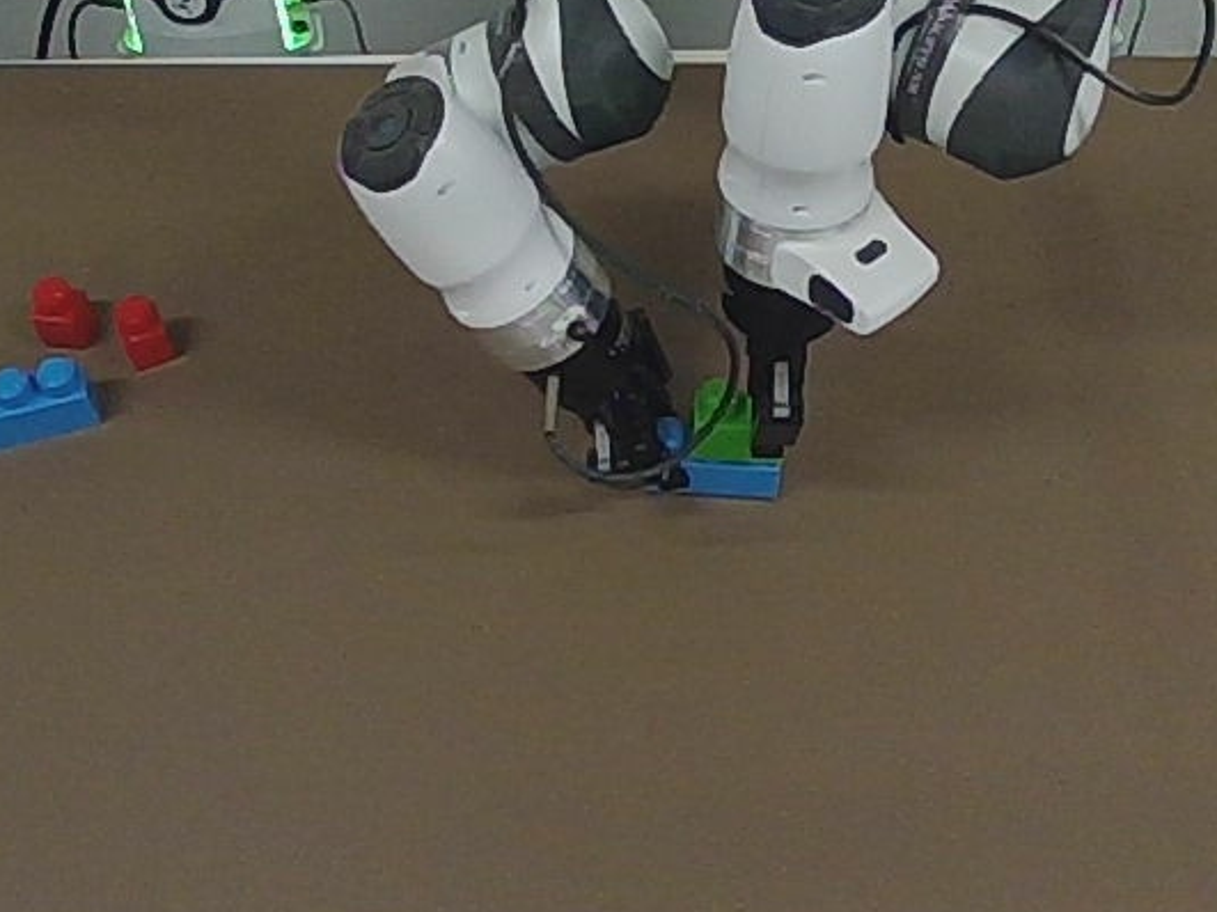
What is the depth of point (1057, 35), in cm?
72.5
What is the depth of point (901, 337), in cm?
107.8
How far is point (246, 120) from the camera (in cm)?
119.6
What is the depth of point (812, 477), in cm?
100.2
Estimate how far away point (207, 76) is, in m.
1.22
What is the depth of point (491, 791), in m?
0.87
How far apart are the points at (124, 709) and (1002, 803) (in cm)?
55.6
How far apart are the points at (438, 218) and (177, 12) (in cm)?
68.5
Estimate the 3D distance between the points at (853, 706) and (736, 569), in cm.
12.2
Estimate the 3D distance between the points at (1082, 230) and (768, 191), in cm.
47.7
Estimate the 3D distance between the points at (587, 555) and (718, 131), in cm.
41.1
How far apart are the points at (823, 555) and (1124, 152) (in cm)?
47.0
